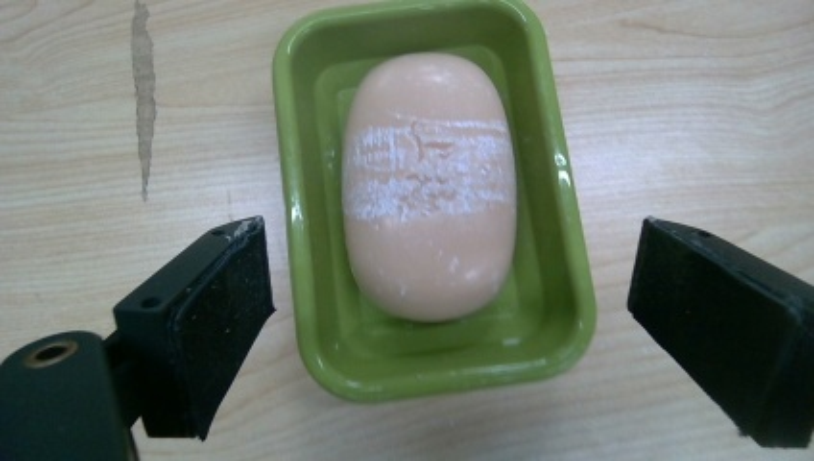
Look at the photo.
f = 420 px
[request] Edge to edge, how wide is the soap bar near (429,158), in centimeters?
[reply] approx. 6 cm
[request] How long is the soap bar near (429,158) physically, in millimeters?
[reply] approx. 87 mm
